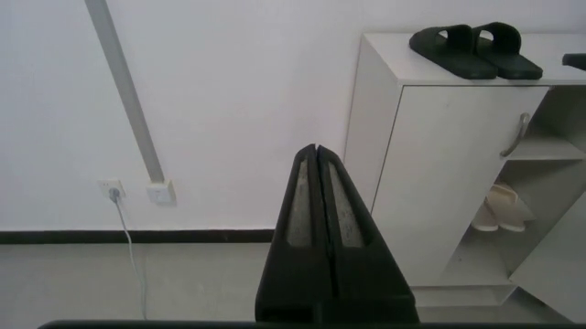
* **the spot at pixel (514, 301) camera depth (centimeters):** 84
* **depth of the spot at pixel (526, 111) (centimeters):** 42
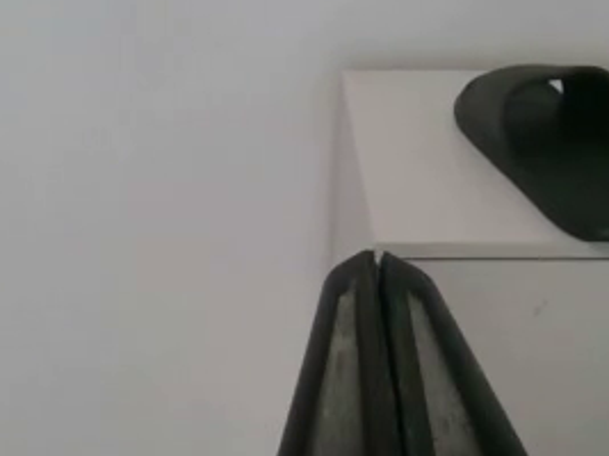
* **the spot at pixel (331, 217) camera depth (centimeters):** 58
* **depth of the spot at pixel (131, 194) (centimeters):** 57
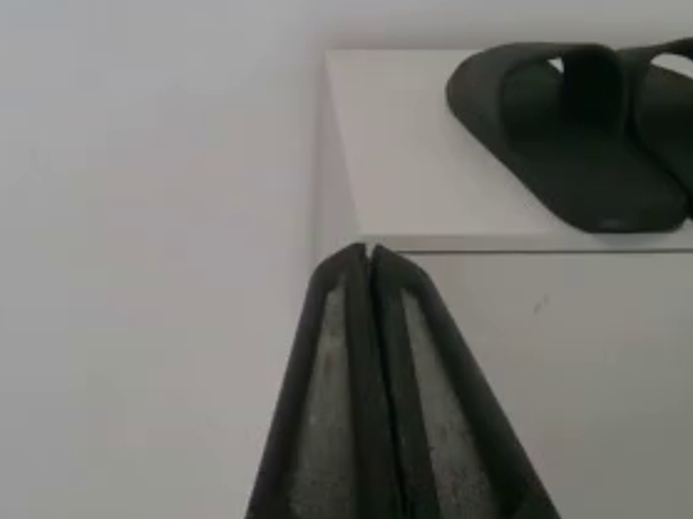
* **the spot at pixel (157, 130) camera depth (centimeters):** 54
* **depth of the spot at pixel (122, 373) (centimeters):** 65
